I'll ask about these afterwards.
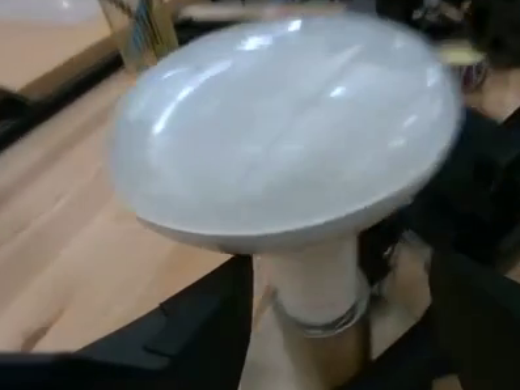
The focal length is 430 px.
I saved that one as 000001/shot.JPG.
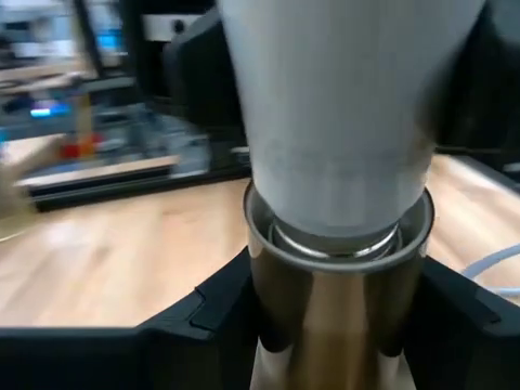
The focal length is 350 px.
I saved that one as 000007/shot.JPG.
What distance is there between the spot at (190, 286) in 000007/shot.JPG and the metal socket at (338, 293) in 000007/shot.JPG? Approx. 31.4 centimeters
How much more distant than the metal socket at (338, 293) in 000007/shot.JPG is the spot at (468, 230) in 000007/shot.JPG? Approx. 29.7 centimeters
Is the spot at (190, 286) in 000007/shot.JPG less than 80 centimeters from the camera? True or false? True
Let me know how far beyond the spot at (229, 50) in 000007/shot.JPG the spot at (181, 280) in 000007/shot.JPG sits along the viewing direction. Approx. 31.7 centimeters
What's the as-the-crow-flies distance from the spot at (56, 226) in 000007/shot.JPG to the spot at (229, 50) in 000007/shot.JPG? Approx. 56.1 centimeters
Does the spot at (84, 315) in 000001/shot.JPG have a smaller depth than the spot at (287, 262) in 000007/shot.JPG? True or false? False
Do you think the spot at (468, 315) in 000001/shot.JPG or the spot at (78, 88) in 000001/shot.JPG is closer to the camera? The spot at (468, 315) in 000001/shot.JPG
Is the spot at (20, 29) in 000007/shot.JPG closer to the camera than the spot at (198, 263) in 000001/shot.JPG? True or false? False
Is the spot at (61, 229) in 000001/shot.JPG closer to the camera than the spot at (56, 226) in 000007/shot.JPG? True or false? True
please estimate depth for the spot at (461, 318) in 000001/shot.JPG Approx. 8.4 centimeters
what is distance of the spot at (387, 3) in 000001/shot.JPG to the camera Approx. 45.9 centimeters
